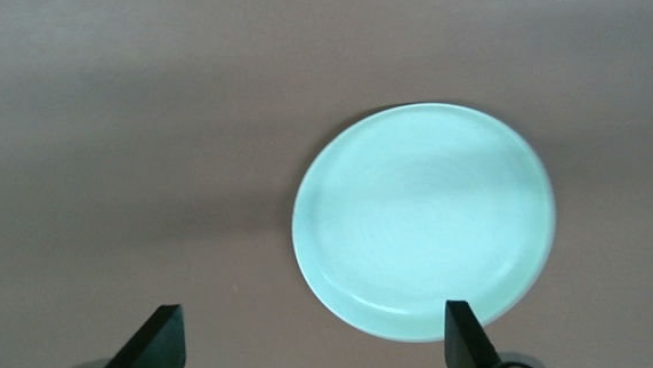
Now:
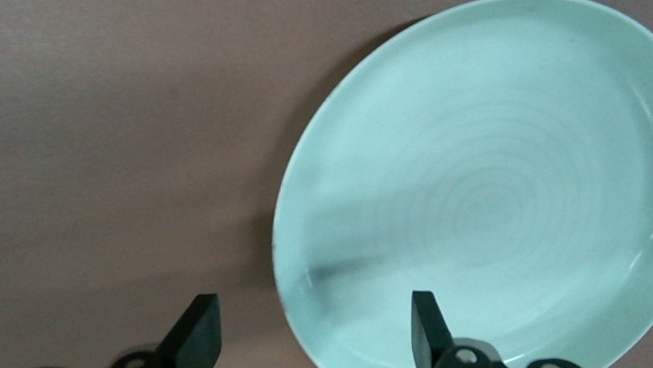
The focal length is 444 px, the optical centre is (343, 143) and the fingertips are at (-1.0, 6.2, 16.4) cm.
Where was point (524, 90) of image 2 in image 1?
[446, 151]
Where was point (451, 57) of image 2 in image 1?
[405, 128]
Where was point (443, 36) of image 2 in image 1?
[401, 116]
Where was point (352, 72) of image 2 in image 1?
[348, 129]
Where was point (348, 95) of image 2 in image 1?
[342, 139]
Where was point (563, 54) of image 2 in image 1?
[469, 134]
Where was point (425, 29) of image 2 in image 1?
[391, 112]
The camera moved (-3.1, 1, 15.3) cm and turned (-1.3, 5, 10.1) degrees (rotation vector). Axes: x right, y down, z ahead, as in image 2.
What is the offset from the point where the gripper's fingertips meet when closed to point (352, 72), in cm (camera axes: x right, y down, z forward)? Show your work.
In image 1: (348, 129)
Lens distortion: small
Corrected for the turn = (348, 129) rotated by (1.3, -5, -10.1) degrees = (306, 122)
Shift in y = 122 - 72 = 50 px
Pixels from centre = 122 - 143 = -21 px
Depth = (focal length · move down - pixels from centre · move ahead) / shift = (444 · 1 - (-21) · 15.3) / 50 = (444 - (-321.3)) / 50 = 765.3 / 50 = 15.3 cm
Right of the camera = (x - centre x) · depth / focal length = (352 - 343) · 15.3 / 444 = 0.3 cm
Down from the camera = (y - centre y) · depth / focal length = (72 - 143) · 15.3 / 444 = -2.4 cm
Offset = (right, down, depth) - fingertips = (0.3, -2.4, 15.3) - (-1.0, 6.2, 16.4) = (1.3, -8.6, -1.1) cm
Between the fingers? no
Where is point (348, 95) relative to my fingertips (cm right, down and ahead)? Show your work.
In image 1: (342, 139)
Lens distortion: small
Corrected for the turn = (342, 139) rotated by (1.3, -5, -10.1) degrees = (302, 133)
Shift in x = 302 - 348 = -46 px
Pixels from centre = 302 - 343 = -41 px
Depth = (focal length · move right - pixels from centre · move ahead) / shift = (444 · (-3.1) - (-41) · 15.3) / (-46) = (-1376.4 - (-627.3)) / (-46) = -749.1 / (-46) = 16.3 cm
Right of the camera = (x - centre x) · depth / focal length = (348 - 343) · 16.3 / 444 = 0.2 cm
Down from the camera = (y - centre y) · depth / focal length = (95 - 143) · 16.3 / 444 = -1.8 cm
Offset = (right, down, depth) - fingertips = (0.2, -1.8, 16.3) - (-1.0, 6.2, 16.4) = (1.2, -8.0, -0.1) cm
Between the fingers? no
